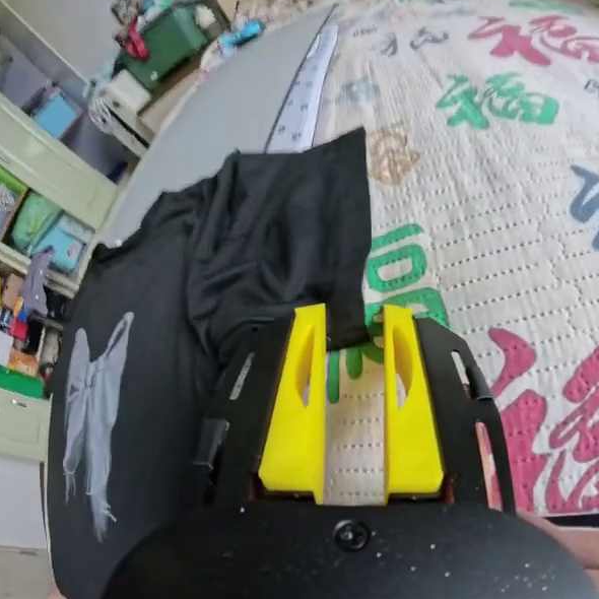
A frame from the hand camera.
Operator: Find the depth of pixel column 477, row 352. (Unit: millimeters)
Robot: 183 millimeters
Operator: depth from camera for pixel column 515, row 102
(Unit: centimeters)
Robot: 23.9 centimeters
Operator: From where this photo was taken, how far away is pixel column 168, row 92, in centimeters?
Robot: 178.0 centimeters
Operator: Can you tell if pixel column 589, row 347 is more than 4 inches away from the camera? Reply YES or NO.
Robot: YES
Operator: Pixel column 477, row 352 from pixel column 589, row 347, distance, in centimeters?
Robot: 8.8 centimeters
